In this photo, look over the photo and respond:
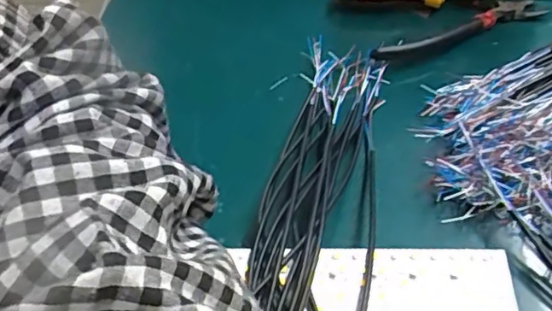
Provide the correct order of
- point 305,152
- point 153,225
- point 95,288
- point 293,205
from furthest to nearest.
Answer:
1. point 305,152
2. point 293,205
3. point 153,225
4. point 95,288

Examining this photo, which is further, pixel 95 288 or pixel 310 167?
pixel 310 167

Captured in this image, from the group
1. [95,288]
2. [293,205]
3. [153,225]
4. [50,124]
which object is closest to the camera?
[95,288]

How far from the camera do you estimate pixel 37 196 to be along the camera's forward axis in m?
0.21

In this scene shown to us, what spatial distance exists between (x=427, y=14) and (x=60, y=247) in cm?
36.1

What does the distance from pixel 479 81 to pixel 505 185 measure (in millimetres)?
85

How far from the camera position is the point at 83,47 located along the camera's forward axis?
26.1 cm

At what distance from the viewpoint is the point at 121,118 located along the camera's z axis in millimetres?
257

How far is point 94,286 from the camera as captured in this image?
6.69 inches

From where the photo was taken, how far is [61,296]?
0.553ft

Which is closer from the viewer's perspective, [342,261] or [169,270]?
[169,270]

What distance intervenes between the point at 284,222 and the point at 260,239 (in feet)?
0.05

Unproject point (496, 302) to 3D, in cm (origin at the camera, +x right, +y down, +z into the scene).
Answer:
(9.4, 6.2, 25.5)

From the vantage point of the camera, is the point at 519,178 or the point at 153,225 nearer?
the point at 153,225

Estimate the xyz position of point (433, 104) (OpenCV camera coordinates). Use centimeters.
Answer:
(10.1, -3.2, 37.8)

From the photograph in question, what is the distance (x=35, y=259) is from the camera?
190 mm

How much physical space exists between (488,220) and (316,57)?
0.17 metres

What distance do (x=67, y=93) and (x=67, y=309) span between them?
105mm

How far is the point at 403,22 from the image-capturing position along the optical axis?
0.47m

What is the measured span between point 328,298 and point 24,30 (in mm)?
178

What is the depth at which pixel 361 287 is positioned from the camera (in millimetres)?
269

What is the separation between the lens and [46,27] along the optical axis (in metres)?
0.25

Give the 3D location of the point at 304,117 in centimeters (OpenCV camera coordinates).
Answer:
(1.8, -2.4, 37.4)
